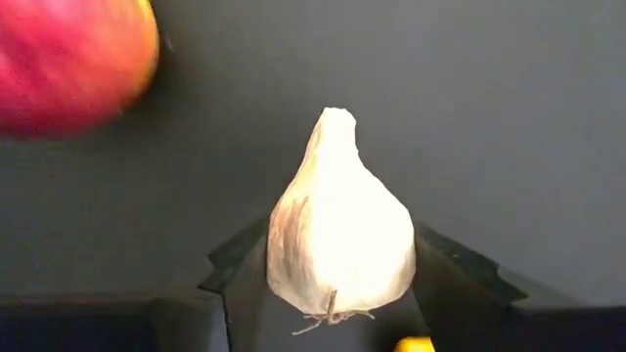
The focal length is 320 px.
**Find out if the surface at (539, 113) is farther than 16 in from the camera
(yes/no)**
no

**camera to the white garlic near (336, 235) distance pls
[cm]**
8.8

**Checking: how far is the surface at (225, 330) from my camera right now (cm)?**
5.8

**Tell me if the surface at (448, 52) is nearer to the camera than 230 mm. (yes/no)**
yes

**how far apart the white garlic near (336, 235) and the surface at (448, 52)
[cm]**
11.6

